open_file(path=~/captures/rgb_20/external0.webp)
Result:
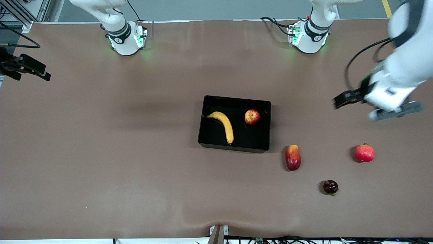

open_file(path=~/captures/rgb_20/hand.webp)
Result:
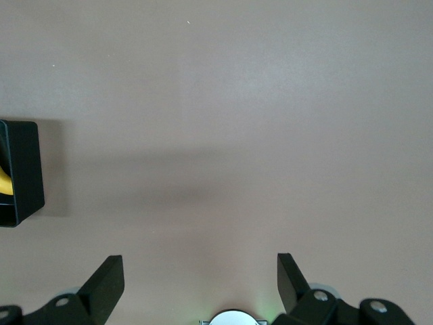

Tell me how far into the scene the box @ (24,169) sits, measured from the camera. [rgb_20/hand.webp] 60.0 cm
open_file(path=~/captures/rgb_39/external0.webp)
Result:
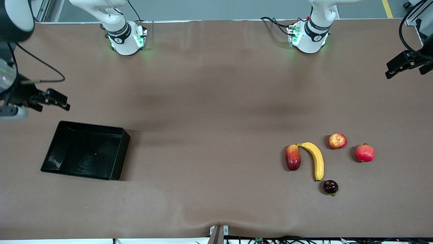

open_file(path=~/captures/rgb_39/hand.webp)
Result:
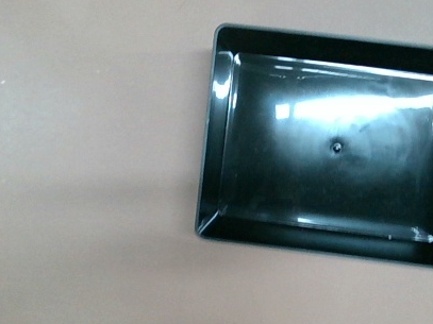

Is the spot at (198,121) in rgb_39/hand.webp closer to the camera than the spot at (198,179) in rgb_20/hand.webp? yes
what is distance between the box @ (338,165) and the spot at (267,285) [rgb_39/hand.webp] 19.4 cm
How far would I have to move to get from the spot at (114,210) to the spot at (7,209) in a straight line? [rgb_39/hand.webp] 15.8 cm
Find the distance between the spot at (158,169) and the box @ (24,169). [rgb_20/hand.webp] 30.4 cm
